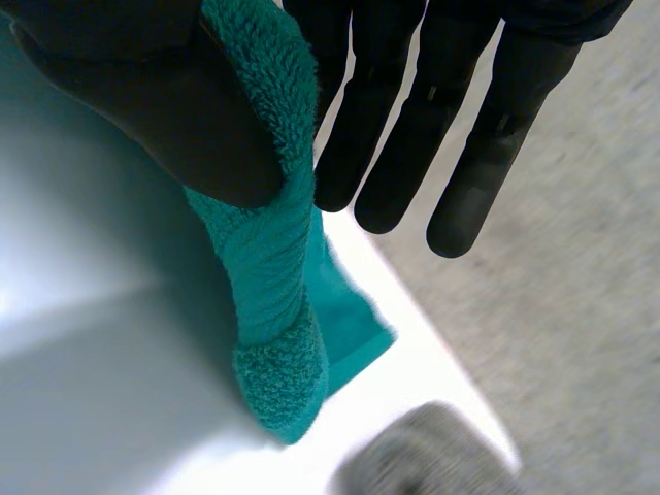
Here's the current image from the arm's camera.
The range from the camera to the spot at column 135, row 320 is 199 mm.
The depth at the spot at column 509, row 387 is 552 mm.
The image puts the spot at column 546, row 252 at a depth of 517 mm.
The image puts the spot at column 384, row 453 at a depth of 201 mm.
